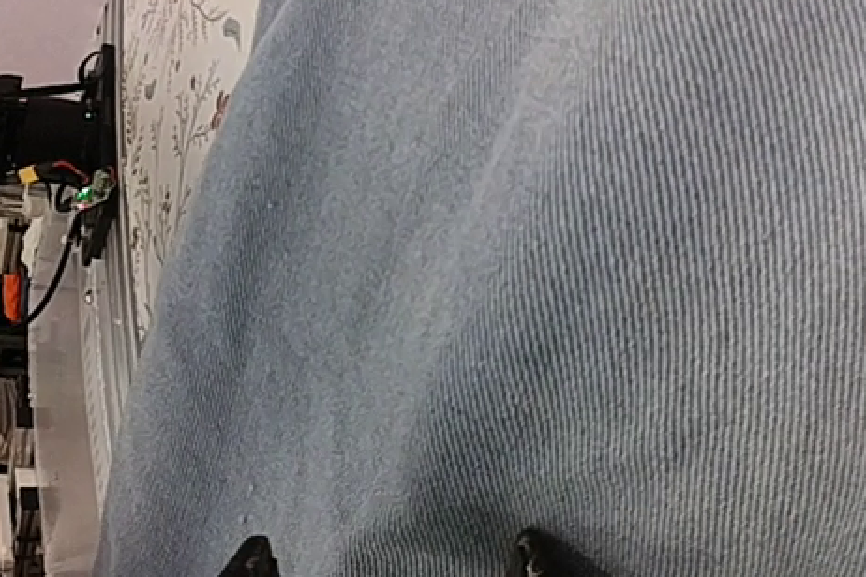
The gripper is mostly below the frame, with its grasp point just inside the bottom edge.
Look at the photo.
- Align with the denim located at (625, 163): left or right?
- right
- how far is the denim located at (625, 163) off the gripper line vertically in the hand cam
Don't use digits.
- up six centimetres
